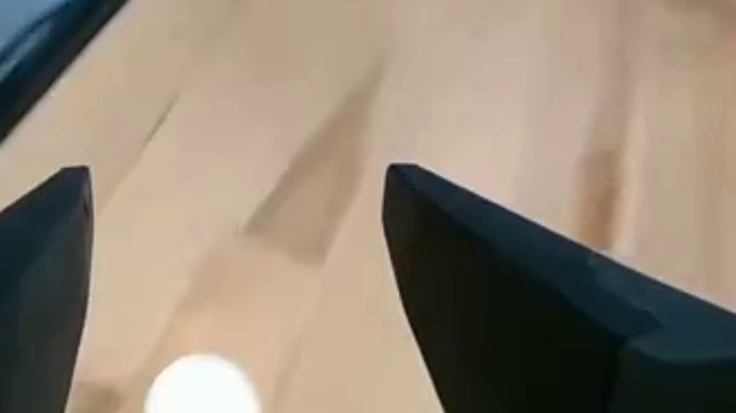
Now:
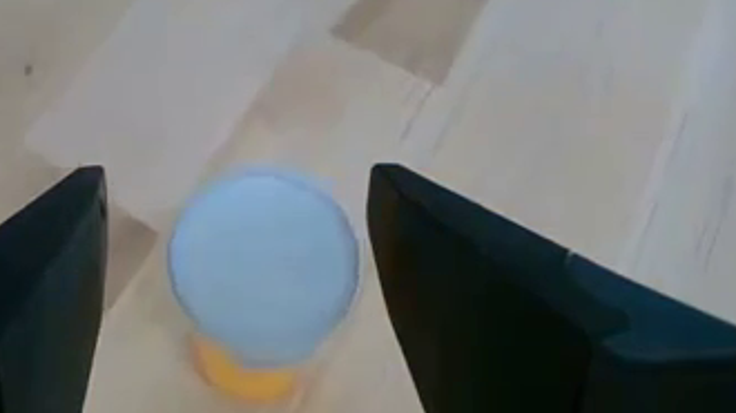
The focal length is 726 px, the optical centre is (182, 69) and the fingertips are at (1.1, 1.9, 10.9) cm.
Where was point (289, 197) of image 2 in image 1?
[217, 370]
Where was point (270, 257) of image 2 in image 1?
out of view
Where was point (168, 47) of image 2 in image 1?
[121, 252]
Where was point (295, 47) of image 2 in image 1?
[213, 250]
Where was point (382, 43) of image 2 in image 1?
[275, 241]
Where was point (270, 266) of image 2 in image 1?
out of view
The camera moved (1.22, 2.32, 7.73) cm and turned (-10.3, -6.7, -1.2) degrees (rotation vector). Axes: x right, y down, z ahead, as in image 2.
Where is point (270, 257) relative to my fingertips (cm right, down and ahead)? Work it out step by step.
Match in image 1: out of view, so can't triangulate
Depth ≈ 10.0 cm
Right of the camera = (x - centre x) × depth / focal length = (270 - 182) × 10.0 / 726 = 1.2 cm
Down from the camera = (y - centre y) × depth / focal length = (257 - 69) × 10.0 / 726 = 2.6 cm
Offset = (right, down, depth) - fingertips = (1.2, 2.6, 10.0) - (1.1, 1.9, 10.9) = (0.1, 0.7, -0.9) cm
Would the fingertips close on that exact spot? yes
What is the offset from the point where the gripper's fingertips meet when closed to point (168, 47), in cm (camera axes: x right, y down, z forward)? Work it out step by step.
Match in image 1: (121, 252)
Lens distortion: small
Without the rotation = (121, 252) rotated by (10.3, 6.7, 1.2) degrees = (204, 117)
Parallax in y = 117 - 47 = 70 px
Pixels from centre = 117 - 69 = 48 px
Depth = (focal length × move down - pixels from centre × move ahead) / parallax = (726 × 2.32 - 48 × 7.73) / 70 = (1684.32 - 371.04) / 70 = 1313.28 / 70 = 18.8 cm
Right of the camera = (x - centre x) × depth / focal length = (168 - 182) × 18.8 / 726 = -0.4 cm
Down from the camera = (y - centre y) × depth / focal length = (47 - 69) × 18.8 / 726 = -0.6 cm
Offset = (right, down, depth) - fingertips = (-0.4, -0.6, 18.8) - (1.1, 1.9, 10.9) = (-1.5, -2.5, 7.9) cm
Would the fingertips close on that exact spot? no
